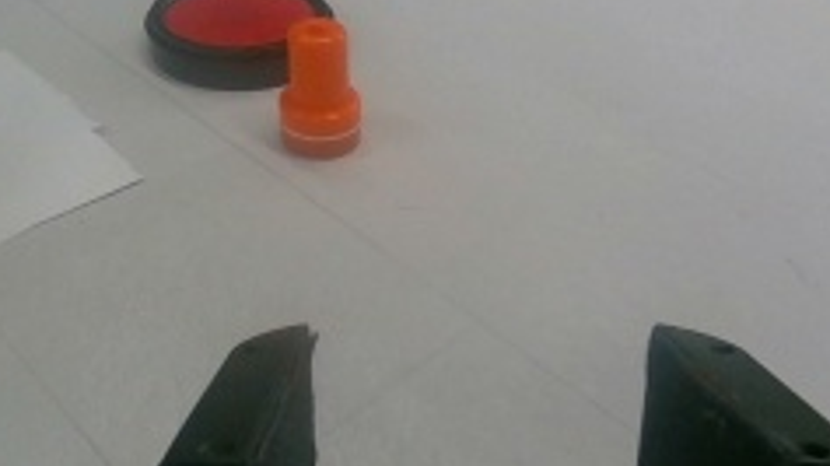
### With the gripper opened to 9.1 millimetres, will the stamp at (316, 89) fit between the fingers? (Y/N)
N

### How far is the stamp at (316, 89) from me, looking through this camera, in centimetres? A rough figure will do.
Around 23 centimetres.

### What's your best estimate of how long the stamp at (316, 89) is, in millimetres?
I'd guess 40 millimetres.

